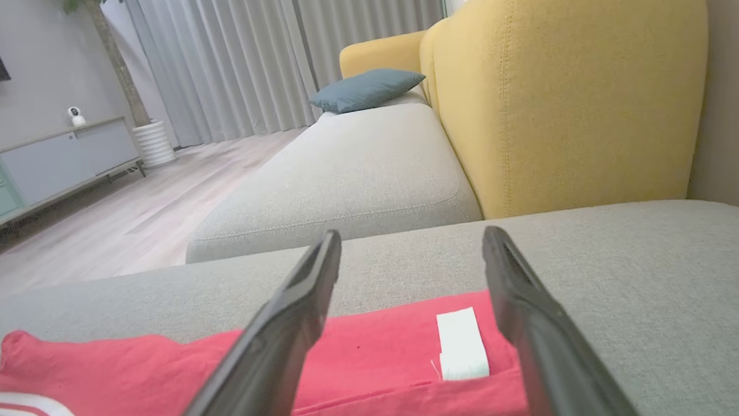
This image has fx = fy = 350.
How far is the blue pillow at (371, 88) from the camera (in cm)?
175.7
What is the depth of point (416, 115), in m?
1.264
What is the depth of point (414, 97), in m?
1.810
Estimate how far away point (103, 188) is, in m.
2.710
